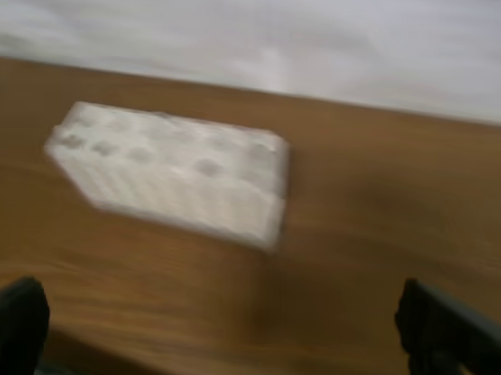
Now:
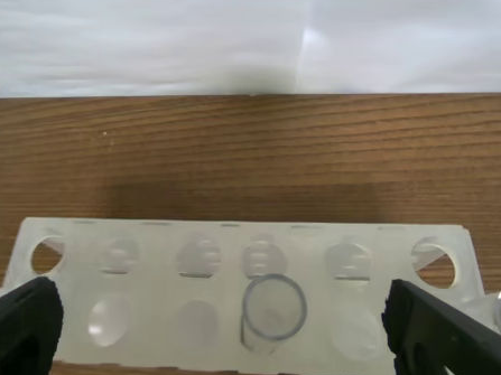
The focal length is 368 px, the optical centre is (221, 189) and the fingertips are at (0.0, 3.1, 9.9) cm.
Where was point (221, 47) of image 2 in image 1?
[216, 52]
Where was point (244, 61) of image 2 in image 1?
[231, 63]
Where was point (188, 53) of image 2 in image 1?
[198, 53]
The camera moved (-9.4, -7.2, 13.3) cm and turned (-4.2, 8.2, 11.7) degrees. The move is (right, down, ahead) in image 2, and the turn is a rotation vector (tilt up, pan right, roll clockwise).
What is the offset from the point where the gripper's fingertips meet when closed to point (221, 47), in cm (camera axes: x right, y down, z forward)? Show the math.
Match in image 1: (216, 52)
Lens distortion: small
Without the rotation = (216, 52) rotated by (4.2, -8.2, -11.7) degrees = (130, 27)
Disparity in x = 130 - 221 = -91 px
Pixels from centre = 130 - 221 = -91 px
Depth = (focal length * move right - pixels from centre * move ahead) / disparity = (368 * (-9.4) - (-91) * 13.3) / (-91) = (-3459.2 - (-1210.3)) / (-91) = -2248.9 / (-91) = 24.7 cm
Right of the camera = (x - centre x) * depth / focal length = (221 - 221) * 24.7 / 368 = 0.0 cm
Down from the camera = (y - centre y) * depth / focal length = (47 - 189) * 24.7 / 368 = -9.5 cm
From the fingertips = (right, down, depth) - fingertips = (0.0, -9.5, 24.7) - (0.0, 3.1, 9.9) = (0.0, -12.6, 14.8) cm
If I closed now, would that point be between the fingertips? no
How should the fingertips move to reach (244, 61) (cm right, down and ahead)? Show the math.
Match in image 1: (231, 63)
Lens distortion: small
Without the rotation = (231, 63) rotated by (4.2, -8.2, -11.7) degrees = (148, 37)
Disparity in x = 148 - 244 = -96 px
Pixels from centre = 148 - 221 = -73 px
Depth = (focal length * move right - pixels from centre * move ahead) / disparity = (368 * (-9.4) - (-73) * 13.3) / (-96) = (-3459.2 - (-970.9)) / (-96) = -2488.3 / (-96) = 25.9 cm
Right of the camera = (x - centre x) * depth / focal length = (244 - 221) * 25.9 / 368 = 1.6 cm
Down from the camera = (y - centre y) * depth / focal length = (61 - 189) * 25.9 / 368 = -9.0 cm
From the fingertips = (right, down, depth) - fingertips = (1.6, -9.0, 25.9) - (0.0, 3.1, 9.9) = (1.6, -12.1, 16.0) cm
If I closed now, would that point be between the fingertips? no
